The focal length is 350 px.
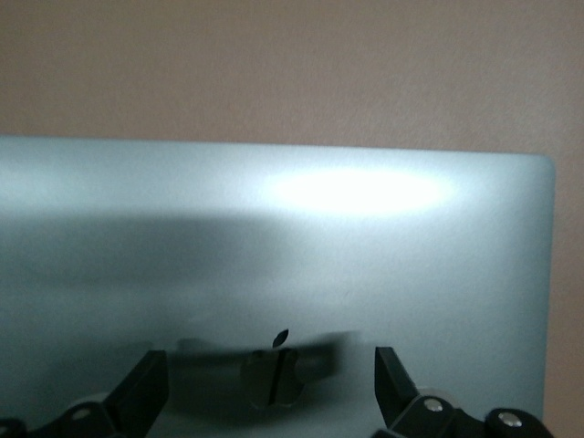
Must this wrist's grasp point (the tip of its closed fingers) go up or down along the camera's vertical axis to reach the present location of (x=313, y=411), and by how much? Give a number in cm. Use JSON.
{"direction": "down", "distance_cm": 3.1}

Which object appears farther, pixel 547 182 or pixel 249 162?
pixel 547 182

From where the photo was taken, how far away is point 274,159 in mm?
167

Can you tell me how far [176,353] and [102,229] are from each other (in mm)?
65

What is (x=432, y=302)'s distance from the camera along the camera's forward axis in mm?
182

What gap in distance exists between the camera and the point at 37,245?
151 millimetres

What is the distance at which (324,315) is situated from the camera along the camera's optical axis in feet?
0.567

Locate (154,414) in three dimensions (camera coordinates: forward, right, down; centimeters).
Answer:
(13.7, -5.5, 7.5)

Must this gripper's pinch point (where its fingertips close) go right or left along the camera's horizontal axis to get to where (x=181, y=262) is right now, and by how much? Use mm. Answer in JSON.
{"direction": "left", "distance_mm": 41}

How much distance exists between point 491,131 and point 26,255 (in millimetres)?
233

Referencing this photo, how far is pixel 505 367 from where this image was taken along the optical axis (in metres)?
0.190

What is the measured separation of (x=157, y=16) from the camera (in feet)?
0.525

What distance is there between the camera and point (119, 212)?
0.156 meters

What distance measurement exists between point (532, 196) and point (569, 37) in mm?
90

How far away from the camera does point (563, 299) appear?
20.0cm

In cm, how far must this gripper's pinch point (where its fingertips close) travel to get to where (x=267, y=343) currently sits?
0.7

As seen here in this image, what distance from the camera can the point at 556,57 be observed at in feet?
0.630

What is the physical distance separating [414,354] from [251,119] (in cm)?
14.4

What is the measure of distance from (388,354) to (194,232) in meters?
0.098

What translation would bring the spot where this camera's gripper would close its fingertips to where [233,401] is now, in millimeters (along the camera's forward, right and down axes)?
(3, -19, 23)

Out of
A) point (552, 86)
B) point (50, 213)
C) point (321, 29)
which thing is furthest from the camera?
point (552, 86)

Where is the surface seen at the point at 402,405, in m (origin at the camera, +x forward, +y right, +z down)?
(0.113, 0.035, 0.059)

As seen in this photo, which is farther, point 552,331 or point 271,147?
point 552,331

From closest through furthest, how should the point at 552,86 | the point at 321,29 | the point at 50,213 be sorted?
the point at 50,213 < the point at 321,29 < the point at 552,86

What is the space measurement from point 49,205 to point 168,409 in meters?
0.106

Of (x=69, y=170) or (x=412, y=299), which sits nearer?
(x=69, y=170)

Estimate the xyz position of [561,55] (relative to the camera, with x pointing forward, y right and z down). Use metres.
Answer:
(0.192, 0.146, -0.092)
